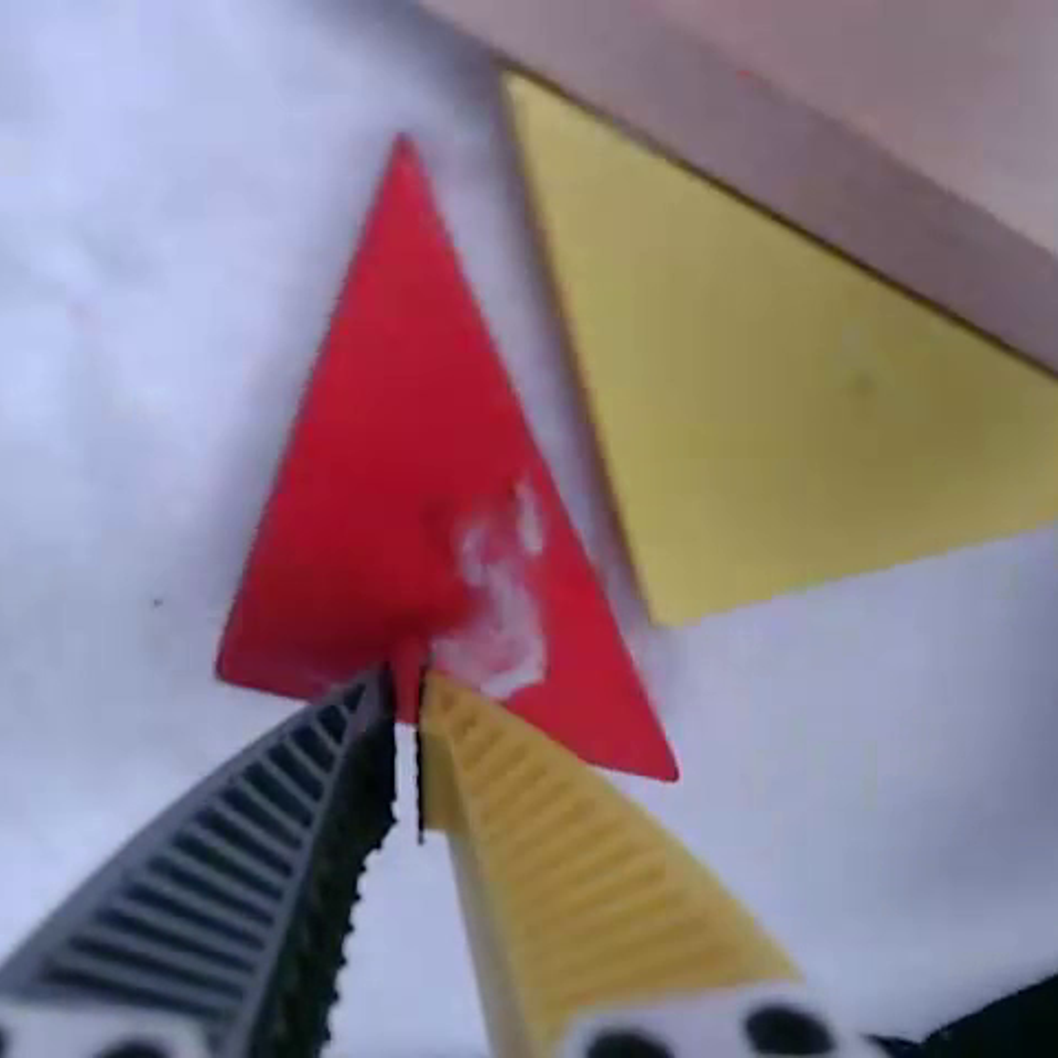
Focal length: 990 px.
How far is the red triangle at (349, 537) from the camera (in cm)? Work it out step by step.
Physical size ≈ 4.3 cm
Edges: (240, 584), (542, 456)
Size in the image = √((542 − 240)² + (584 − 456)²) = 328 px
Depth = focal length × physical size ÷ size in the image = 990 × 4.3 ÷ 328 = 13.0 cm
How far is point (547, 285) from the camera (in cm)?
11.3
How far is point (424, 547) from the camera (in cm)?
12.4
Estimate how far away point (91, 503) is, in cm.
12.8
